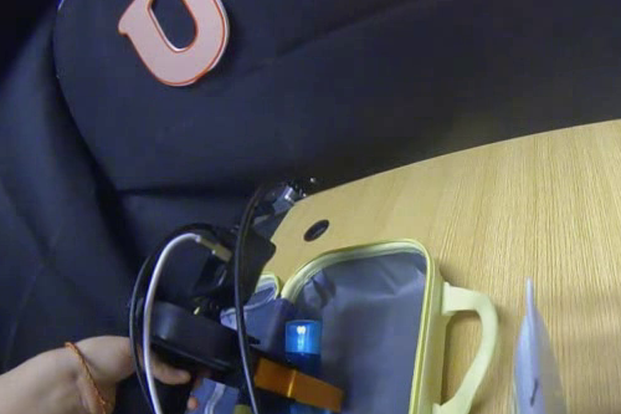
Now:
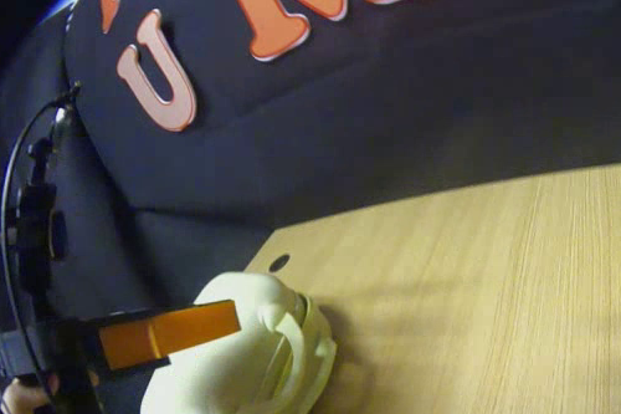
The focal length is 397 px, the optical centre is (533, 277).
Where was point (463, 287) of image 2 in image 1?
[604, 223]
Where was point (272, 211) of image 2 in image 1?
[301, 172]
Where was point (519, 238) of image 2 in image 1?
out of view
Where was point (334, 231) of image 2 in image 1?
[388, 190]
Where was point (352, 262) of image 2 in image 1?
[425, 220]
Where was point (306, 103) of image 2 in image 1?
[377, 34]
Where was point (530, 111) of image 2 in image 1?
out of view
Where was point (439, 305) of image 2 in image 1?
[583, 242]
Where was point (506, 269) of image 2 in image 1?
out of view
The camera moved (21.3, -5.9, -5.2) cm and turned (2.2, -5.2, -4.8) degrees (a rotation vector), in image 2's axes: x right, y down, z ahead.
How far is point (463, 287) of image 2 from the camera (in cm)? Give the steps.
In image 1: (604, 223)
Lens distortion: too large to triangulate
Estimated depth: about 49.3 cm
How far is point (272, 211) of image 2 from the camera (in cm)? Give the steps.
In image 1: (301, 172)
Lens distortion: too large to triangulate
Estimated depth: about 71.5 cm
